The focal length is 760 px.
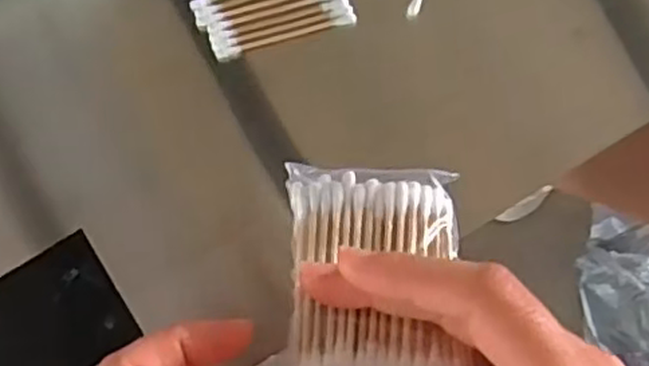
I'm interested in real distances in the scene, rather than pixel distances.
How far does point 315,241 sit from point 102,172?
0.221 m

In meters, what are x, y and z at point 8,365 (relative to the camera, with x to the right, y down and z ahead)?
(-0.150, 0.087, 0.348)

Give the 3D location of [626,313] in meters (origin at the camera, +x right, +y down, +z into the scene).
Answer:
(0.275, 0.119, 0.715)

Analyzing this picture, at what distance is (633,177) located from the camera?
53.2 cm

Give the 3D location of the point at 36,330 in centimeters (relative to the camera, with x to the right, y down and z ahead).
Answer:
(-13.8, 7.1, 35.1)

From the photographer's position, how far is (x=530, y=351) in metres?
0.210

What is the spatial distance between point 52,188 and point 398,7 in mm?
218

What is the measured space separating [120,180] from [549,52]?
0.247 m

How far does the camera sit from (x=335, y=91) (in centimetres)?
39.5

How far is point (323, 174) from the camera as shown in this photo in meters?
0.272

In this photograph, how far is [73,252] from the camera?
356mm

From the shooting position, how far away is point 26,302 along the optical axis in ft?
1.156

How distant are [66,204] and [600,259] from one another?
437mm

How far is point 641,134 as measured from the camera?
50.7 cm

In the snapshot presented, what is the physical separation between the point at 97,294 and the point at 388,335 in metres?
0.173

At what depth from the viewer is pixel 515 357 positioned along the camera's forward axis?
21.2 centimetres

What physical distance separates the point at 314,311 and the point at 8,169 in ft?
0.804

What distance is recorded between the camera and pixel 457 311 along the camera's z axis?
0.215 metres
